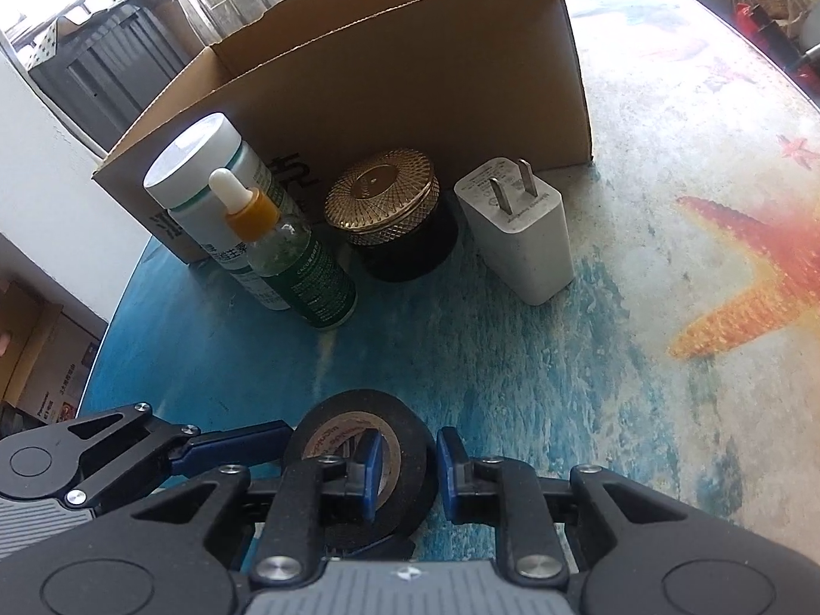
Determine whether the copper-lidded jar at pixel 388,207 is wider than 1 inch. Yes.
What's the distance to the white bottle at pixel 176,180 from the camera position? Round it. Approximately 16 centimetres.
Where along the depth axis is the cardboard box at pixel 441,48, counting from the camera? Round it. Approximately 16 centimetres.
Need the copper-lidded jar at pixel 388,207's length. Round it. Approximately 6 centimetres.
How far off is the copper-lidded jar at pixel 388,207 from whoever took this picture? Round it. Approximately 18 centimetres.
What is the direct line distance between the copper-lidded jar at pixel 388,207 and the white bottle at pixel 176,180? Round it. Approximately 9 centimetres.
